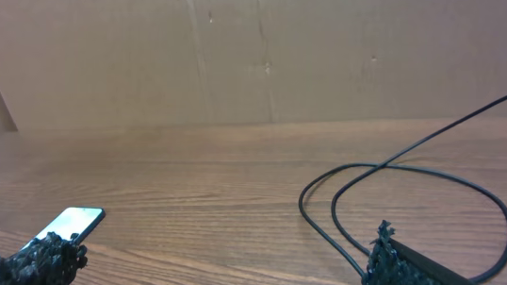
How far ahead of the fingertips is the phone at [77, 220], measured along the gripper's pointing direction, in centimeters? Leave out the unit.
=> 28.1
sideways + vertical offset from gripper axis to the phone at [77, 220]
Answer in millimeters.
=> left: 216, down: 220
